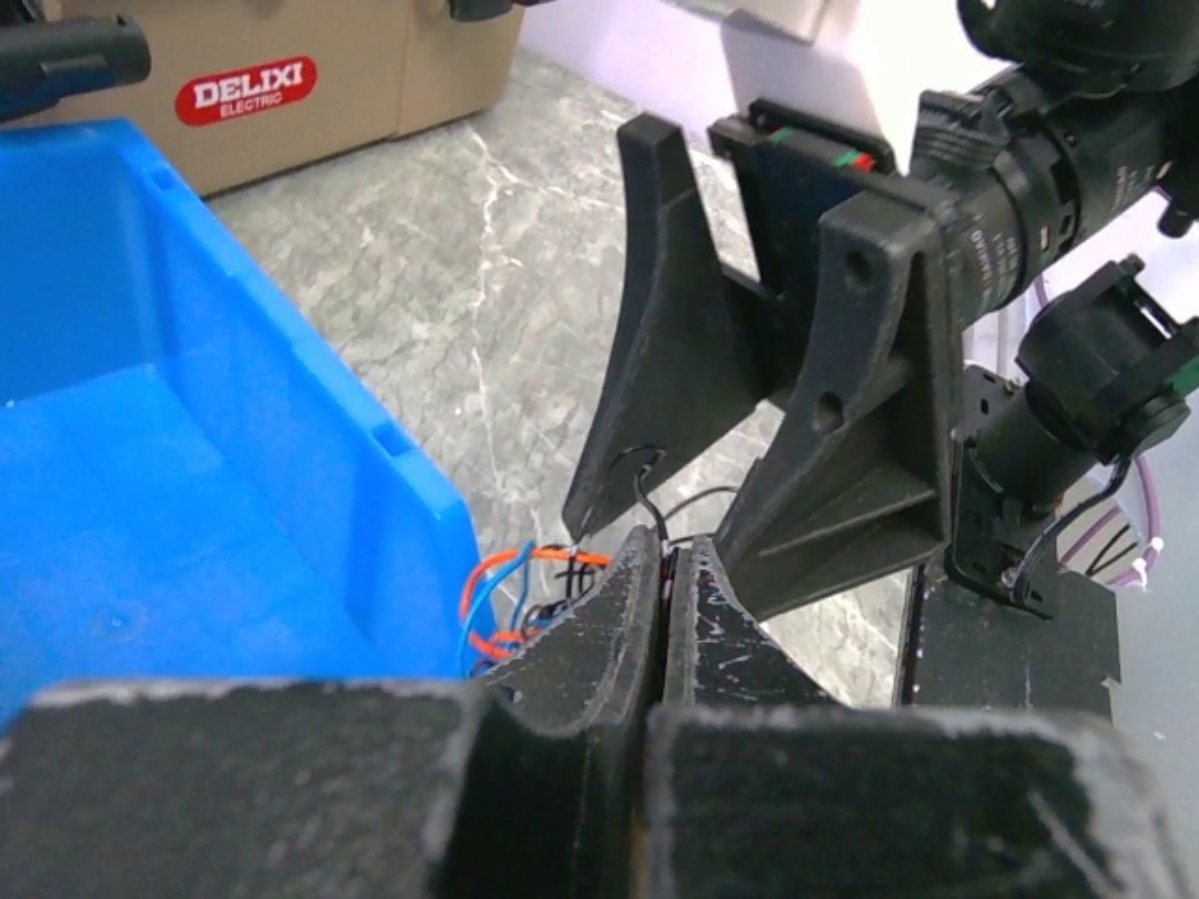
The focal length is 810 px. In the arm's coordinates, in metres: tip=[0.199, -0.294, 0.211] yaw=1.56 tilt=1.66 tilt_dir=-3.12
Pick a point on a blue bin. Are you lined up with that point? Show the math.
Blue bin: at (195, 523)
Going straight down, the gripper lands at: (513, 870)
Error right in the picture ~ -0.146 m
Error up in the picture ~ 0.108 m
Picture right, in the arm's axes = (cos(yaw), sin(yaw)) = (cos(1.56), sin(1.56)) = (0.011, 1.000)
Picture up, in the arm's axes = (-sin(yaw), cos(yaw)) = (-1.000, 0.011)
Move = error right * picture right + error up * picture up = -0.146 * (0.011, 1.000) + 0.108 * (-1.000, 0.011) = (-0.110, -0.145) m
New position = tip + move = (0.199, -0.294) + (-0.110, -0.145) = (0.089, -0.439) m
Distance to move = sqrt((-0.110)**2 + (-0.145)**2) = 0.182 m
Lined up (within 0.02 m)? 0.182 >= 0.02, so no
